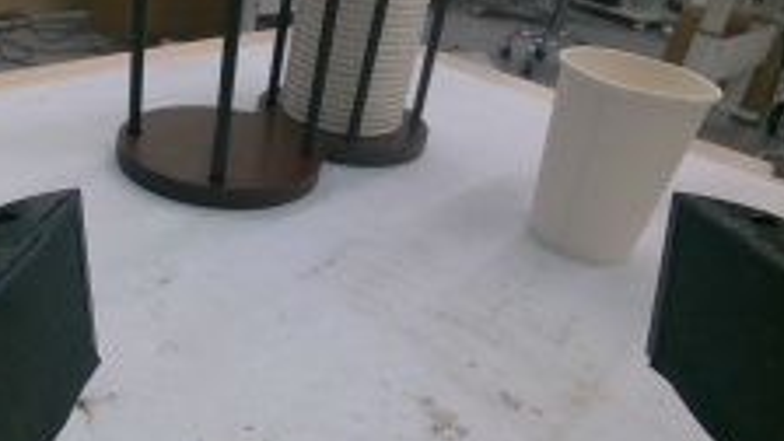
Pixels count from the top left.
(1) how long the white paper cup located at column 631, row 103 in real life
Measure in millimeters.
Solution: About 107 millimeters
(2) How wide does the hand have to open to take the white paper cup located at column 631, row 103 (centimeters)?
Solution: About 5.7 centimeters
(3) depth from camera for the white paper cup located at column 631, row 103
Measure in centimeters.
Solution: About 32.7 centimeters
